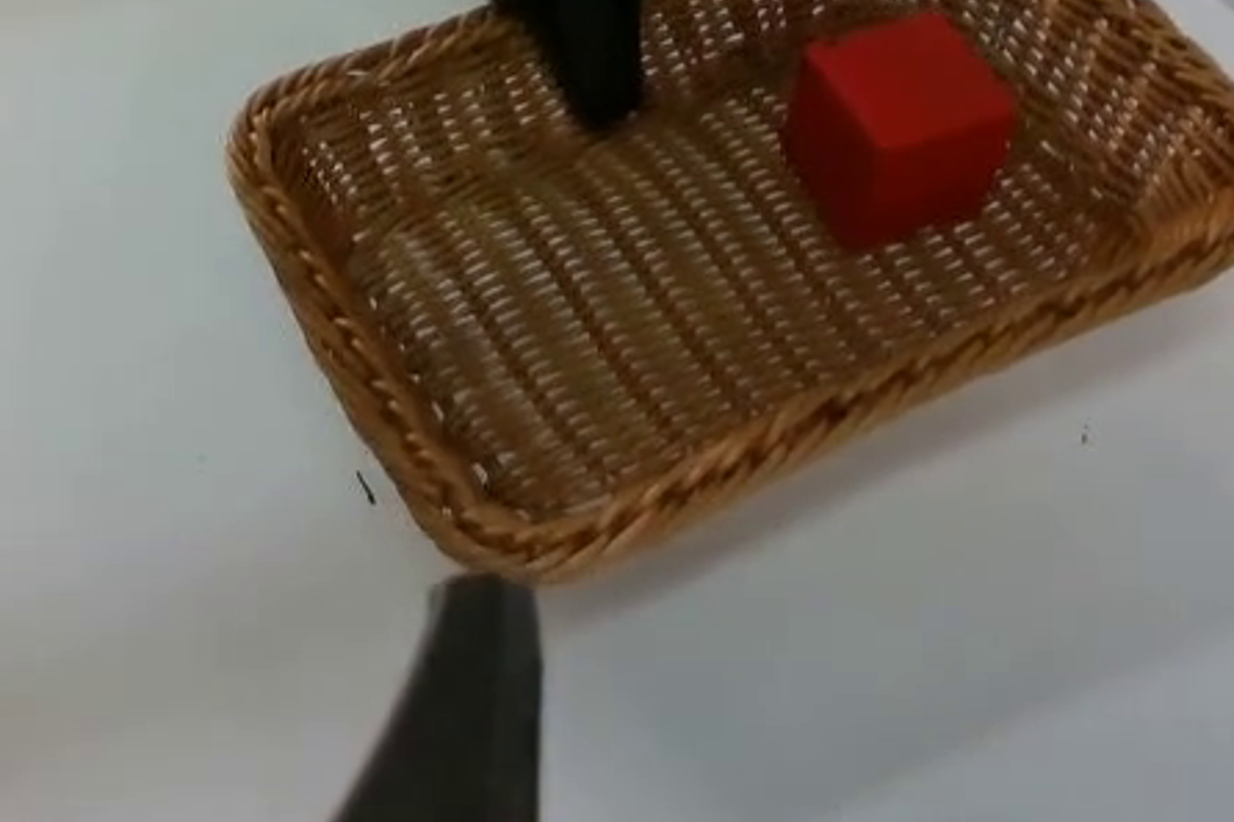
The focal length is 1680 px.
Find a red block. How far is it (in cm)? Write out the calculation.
Pixel: (897, 128)
Edge pixels: (792, 161), (1011, 92)
Span in pixels = √((1011 − 792)² + (161 − 92)²) = 230 px
Physical span ≈ 8.2 cm
Distance from the camera = focal length × physical span / span in pixels = 1680 × 8.2 / 230 = 59.9 cm
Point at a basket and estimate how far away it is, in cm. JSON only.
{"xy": [579, 336], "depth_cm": 59.8}
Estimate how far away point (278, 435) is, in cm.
57.9
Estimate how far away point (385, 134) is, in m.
0.60
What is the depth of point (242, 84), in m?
0.68
